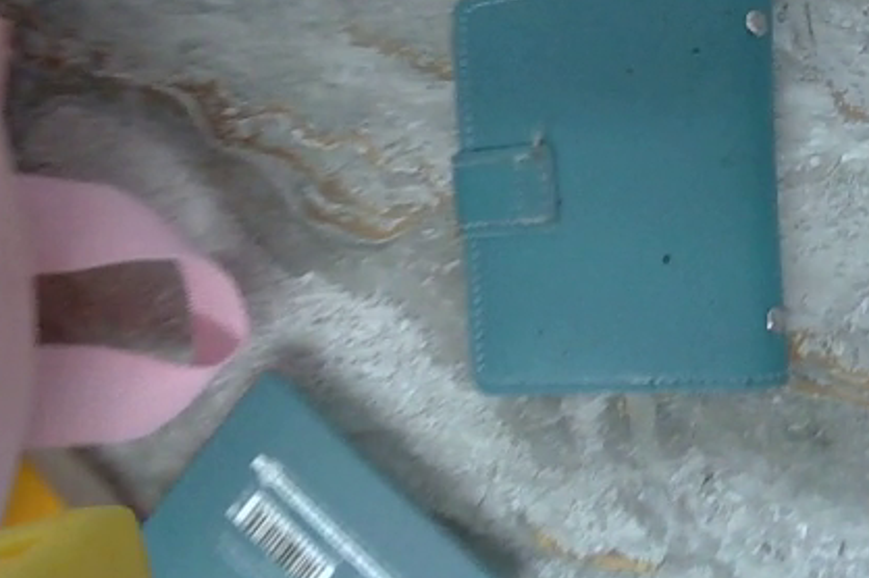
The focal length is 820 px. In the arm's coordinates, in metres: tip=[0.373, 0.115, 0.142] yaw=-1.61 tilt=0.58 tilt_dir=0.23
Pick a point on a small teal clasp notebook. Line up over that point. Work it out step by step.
Small teal clasp notebook: pixel (618, 179)
Going straight down, the gripper lands at: (629, 411)
Error right in the image ≈ 0.001 m
Error up in the image ≈ 0.058 m
Image right, in the arm's axes = (cos(yaw), sin(yaw)) = (cos(-1.61), sin(-1.61)) = (-0.039, -0.999)
Image up, in the arm's axes = (-sin(yaw), cos(yaw)) = (0.999, -0.039)
Move = error right · image right + error up · image up = 0.001 · (-0.039, -0.999) + 0.058 · (0.999, -0.039) = (0.058, -0.003) m
Goal = tip + move = (0.373, 0.115) + (0.058, -0.003) = (0.431, 0.112) m
Length of the move = √(0.058² + (-0.003)²) = 0.058 m
Lined up before the move (within 0.02 m)? 0.058 ≥ 0.02, so no
